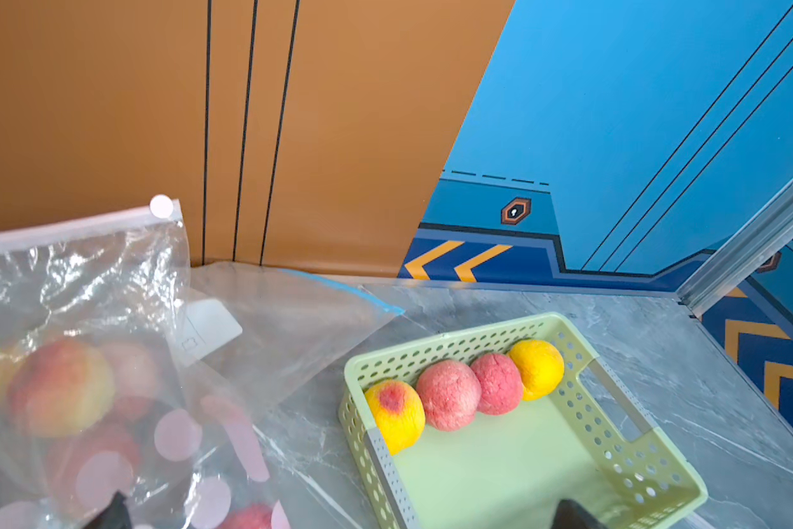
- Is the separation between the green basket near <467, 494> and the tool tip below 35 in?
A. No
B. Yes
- B
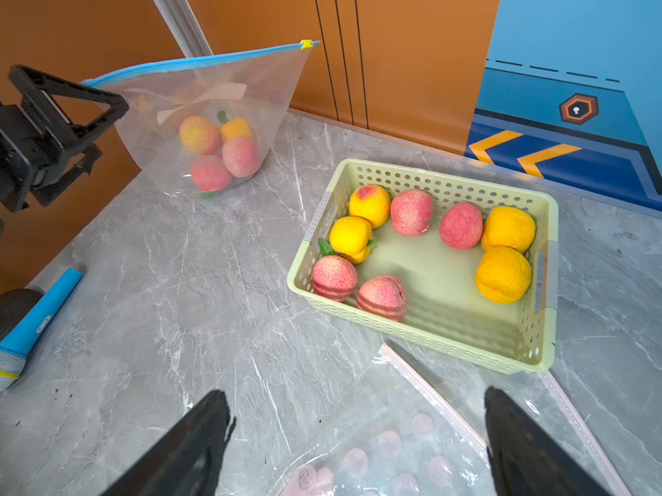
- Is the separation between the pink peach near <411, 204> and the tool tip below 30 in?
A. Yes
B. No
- A
